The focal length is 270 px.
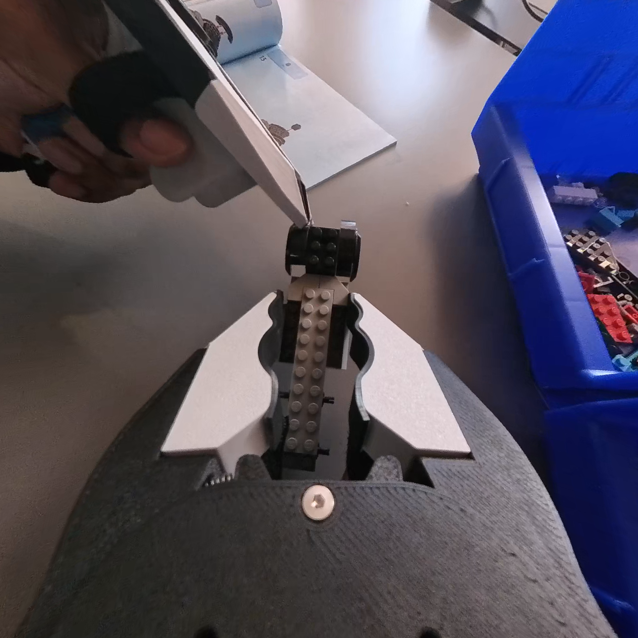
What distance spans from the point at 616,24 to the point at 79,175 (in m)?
0.32

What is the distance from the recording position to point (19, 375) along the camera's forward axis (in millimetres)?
159

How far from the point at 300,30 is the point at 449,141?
240 millimetres

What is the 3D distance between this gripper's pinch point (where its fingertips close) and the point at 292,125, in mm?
195

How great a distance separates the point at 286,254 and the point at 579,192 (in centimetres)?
24.4

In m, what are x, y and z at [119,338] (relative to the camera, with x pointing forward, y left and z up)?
(0.169, 0.126, -0.012)

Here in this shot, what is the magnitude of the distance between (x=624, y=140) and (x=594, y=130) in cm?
2.9

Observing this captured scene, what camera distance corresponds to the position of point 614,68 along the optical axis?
0.17m

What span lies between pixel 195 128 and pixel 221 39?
0.24 m

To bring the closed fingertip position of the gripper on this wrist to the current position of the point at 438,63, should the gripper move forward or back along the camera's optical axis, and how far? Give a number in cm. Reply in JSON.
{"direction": "forward", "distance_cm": 14.6}

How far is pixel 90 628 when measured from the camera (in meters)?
0.04

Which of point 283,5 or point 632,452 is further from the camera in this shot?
point 283,5

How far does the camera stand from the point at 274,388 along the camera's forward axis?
0.08 metres

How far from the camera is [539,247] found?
14.2 cm

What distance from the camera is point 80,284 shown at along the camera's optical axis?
0.18m

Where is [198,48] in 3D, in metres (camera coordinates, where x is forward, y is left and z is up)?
(0.106, 0.048, 0.108)

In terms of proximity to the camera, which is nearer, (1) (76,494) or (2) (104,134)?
(2) (104,134)

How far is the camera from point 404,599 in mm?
40

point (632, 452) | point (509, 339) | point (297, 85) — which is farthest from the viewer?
point (297, 85)

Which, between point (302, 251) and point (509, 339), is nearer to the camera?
point (302, 251)

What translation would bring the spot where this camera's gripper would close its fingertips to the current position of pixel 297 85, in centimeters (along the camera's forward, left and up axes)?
(12.2, 2.1, 22.5)

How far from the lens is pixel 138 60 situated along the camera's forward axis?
10.3 cm

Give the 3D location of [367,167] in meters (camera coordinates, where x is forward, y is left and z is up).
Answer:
(0.234, -0.042, 0.132)

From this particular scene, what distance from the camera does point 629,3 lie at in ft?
0.49

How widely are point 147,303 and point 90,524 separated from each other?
15.6cm

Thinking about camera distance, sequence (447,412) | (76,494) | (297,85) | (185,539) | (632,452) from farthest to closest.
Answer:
(297,85) → (76,494) → (632,452) → (447,412) → (185,539)

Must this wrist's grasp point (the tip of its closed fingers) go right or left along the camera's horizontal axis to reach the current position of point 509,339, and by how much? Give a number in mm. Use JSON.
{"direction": "right", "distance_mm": 126}
